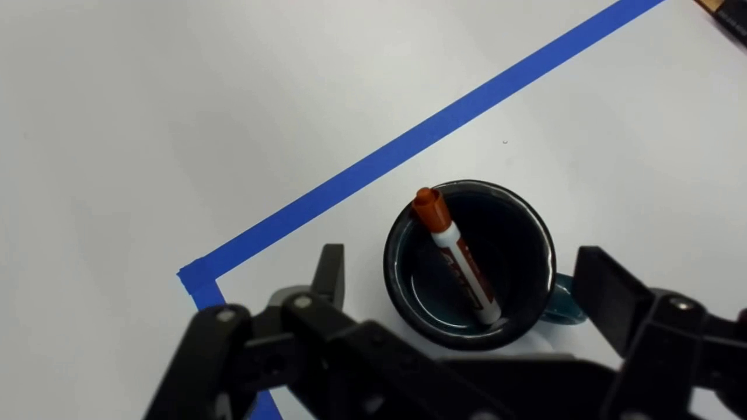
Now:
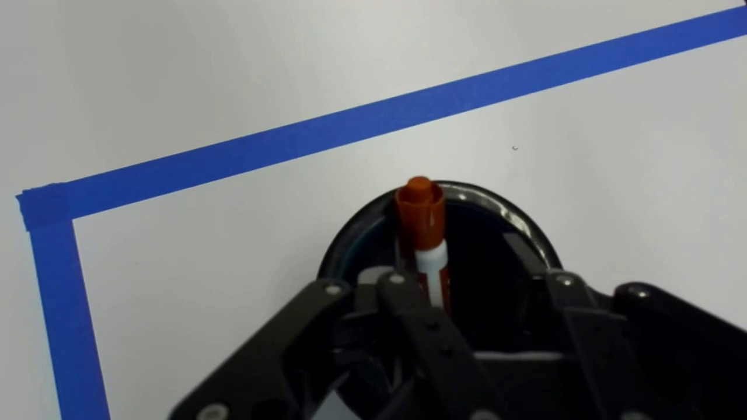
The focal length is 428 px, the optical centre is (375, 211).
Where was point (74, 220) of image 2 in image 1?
[217, 279]
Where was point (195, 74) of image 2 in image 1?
[267, 157]
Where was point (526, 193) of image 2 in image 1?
[528, 171]
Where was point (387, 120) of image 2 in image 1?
[408, 148]
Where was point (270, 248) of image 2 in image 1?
[352, 262]
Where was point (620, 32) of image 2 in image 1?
[567, 27]
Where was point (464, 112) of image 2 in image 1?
[463, 125]
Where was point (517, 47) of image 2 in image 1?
[490, 64]
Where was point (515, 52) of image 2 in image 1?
[489, 69]
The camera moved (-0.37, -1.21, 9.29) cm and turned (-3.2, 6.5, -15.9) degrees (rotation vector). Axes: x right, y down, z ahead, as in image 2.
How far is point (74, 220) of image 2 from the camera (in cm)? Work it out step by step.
Match in image 1: (217, 279)
Lens distortion: small
With the camera's turn undone = (217, 279) rotated by (3.2, -6.5, 15.9) degrees = (150, 203)
Parallax in x = 150 - 74 = 76 px
Pixels from centre = 150 - 375 = -225 px
Depth = (focal length * move right - pixels from centre * move ahead) / parallax = (428 * (-0.37) - (-225) * 9.29) / 76 = (-158.36 - (-2090.25)) / 76 = 1931.89 / 76 = 25.4 cm
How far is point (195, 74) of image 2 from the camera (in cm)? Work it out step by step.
Match in image 1: (267, 157)
Lens distortion: small
With the camera's turn undone = (267, 157) rotated by (3.2, -6.5, 15.9) degrees = (236, 95)
Parallax in x = 236 - 195 = 41 px
Pixels from centre = 236 - 375 = -139 px
Depth = (focal length * move right - pixels from centre * move ahead) / parallax = (428 * (-0.37) - (-139) * 9.29) / 41 = (-158.36 - (-1291.31)) / 41 = 1132.95 / 41 = 27.6 cm
